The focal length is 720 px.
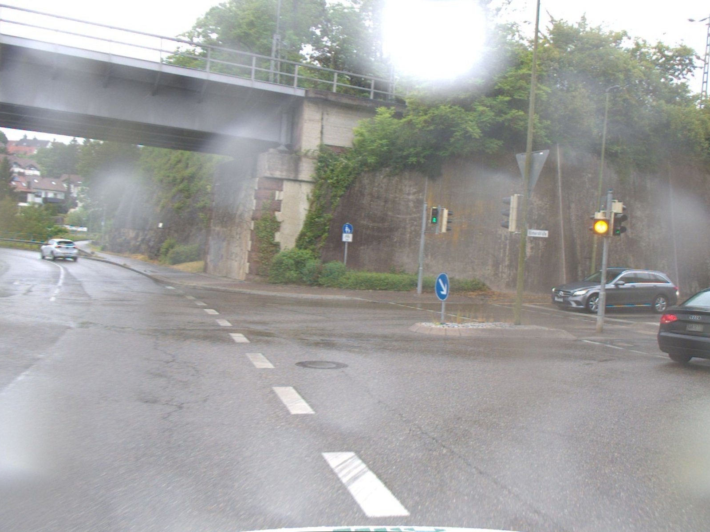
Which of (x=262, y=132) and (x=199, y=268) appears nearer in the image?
(x=262, y=132)

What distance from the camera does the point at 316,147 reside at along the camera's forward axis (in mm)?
31722

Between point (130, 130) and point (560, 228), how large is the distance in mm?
19156

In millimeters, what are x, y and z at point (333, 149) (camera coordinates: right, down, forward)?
(-954, -4997, 32274)

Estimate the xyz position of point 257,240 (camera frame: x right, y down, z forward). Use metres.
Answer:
(-4.23, -1.04, 31.04)

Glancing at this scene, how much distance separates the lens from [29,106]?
27.8 meters

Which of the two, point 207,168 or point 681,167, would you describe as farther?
point 207,168

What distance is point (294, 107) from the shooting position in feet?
106

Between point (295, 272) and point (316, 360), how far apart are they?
18386 mm

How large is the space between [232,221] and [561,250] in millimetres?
15534

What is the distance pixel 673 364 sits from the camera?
12.4 m

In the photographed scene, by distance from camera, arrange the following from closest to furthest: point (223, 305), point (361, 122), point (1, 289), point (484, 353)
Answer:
point (484, 353), point (223, 305), point (1, 289), point (361, 122)

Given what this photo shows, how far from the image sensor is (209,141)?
110ft

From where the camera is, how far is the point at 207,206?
46.4 m

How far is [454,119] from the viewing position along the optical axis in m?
28.8

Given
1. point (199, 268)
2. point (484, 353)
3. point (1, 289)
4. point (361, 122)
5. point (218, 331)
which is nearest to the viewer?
point (484, 353)

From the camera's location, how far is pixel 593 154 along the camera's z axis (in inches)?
1171

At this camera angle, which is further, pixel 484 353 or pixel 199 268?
pixel 199 268

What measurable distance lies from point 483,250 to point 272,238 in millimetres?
9045

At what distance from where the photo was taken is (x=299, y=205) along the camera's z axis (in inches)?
1248

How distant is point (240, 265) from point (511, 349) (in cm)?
2084

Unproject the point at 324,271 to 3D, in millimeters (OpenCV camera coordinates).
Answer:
(-1230, 188, 28437)

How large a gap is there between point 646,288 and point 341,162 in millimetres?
13465
